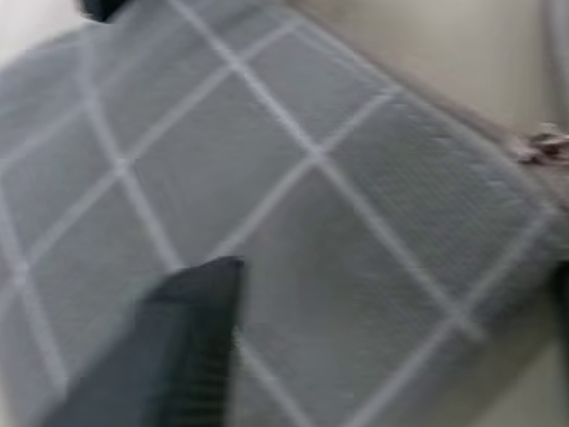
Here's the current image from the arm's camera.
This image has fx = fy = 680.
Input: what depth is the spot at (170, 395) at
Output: 2.6 inches
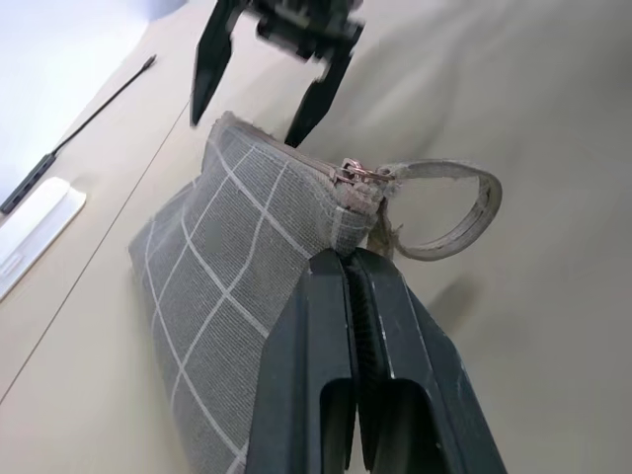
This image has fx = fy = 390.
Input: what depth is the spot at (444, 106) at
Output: 8.9 inches
